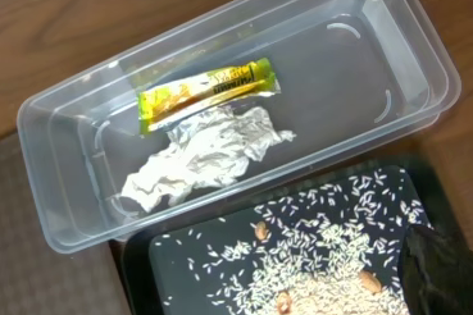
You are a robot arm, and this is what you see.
1. Measured only along the gripper's pointing direction, how far away from the fingertips is the black tray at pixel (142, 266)? A rough figure will do.
229 millimeters.
2. lateral delta fingertips to the black tray
A rough figure will do.
Left by 46 millimeters.
